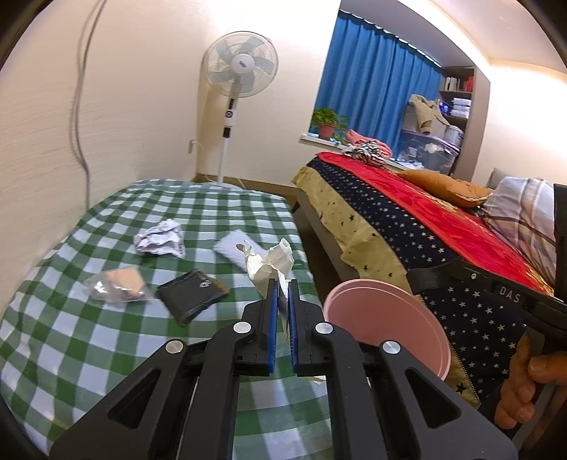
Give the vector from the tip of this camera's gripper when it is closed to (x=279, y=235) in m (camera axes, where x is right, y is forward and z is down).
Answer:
(-0.009, 0.313, -0.026)

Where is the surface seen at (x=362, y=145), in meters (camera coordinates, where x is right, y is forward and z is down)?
(0.393, 0.983, -0.426)

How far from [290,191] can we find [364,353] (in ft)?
5.60

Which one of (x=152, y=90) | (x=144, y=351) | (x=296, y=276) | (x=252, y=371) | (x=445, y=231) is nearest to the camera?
(x=252, y=371)

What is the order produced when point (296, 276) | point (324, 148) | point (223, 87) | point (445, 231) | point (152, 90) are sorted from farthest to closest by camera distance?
point (324, 148)
point (223, 87)
point (152, 90)
point (445, 231)
point (296, 276)

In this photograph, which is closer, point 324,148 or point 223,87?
point 223,87

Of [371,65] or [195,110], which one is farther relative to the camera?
[371,65]

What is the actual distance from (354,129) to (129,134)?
225.5 centimetres

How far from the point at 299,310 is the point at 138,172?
0.71 m

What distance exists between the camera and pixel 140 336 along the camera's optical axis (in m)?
0.18

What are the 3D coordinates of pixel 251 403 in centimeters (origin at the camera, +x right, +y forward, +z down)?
(-3.0, 15.6, 16.1)

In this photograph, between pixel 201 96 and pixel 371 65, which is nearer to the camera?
pixel 201 96

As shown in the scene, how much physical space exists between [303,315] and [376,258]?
49.6 centimetres

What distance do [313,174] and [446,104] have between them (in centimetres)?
246.4

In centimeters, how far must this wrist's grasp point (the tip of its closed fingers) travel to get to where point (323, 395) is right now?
14.2

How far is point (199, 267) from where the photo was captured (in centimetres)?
31.7

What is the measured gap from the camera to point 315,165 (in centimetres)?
113.8

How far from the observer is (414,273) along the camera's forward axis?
0.19 m

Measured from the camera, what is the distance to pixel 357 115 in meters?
2.07

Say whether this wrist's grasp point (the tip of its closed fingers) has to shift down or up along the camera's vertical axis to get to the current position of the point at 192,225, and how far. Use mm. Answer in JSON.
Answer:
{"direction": "up", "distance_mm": 46}

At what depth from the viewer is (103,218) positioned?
0.33 meters

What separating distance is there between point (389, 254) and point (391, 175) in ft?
1.90

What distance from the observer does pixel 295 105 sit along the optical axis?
1.42m

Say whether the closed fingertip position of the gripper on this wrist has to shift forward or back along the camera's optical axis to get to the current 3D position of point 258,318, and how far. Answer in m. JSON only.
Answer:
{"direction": "back", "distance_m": 0.044}

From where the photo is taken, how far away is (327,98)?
1.95 m

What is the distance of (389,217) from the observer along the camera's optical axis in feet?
1.66

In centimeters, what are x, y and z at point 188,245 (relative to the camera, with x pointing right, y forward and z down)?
(-16.3, 35.0, 2.4)
